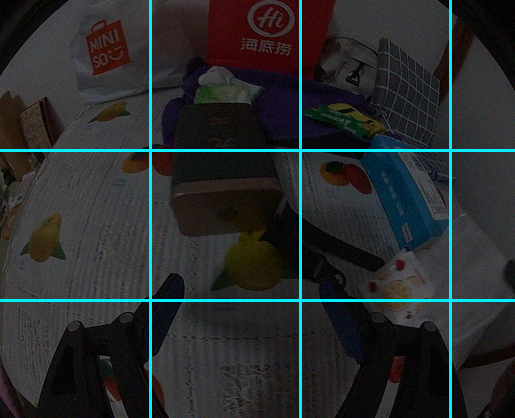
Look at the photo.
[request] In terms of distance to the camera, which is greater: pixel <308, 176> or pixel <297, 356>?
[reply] pixel <308, 176>
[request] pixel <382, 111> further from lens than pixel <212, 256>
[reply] yes
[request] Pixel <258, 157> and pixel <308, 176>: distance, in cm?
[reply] approx. 10.6cm
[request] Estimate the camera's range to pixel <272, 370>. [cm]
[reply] approx. 12.0cm
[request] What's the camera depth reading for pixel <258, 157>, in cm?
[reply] approx. 14.9cm
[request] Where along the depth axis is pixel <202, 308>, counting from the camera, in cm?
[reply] approx. 13.9cm
